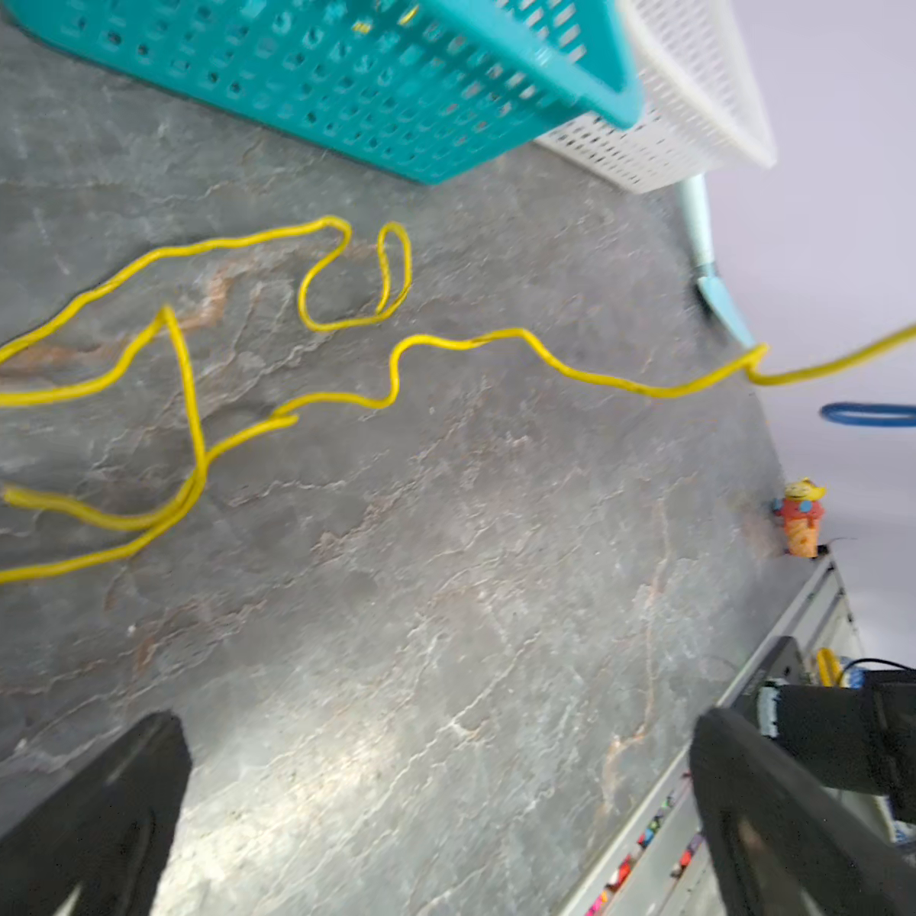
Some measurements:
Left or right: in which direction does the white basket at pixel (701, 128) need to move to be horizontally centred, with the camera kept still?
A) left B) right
A
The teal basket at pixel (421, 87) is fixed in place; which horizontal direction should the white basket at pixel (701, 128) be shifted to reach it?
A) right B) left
B
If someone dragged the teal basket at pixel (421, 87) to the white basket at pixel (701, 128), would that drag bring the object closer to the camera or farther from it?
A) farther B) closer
A
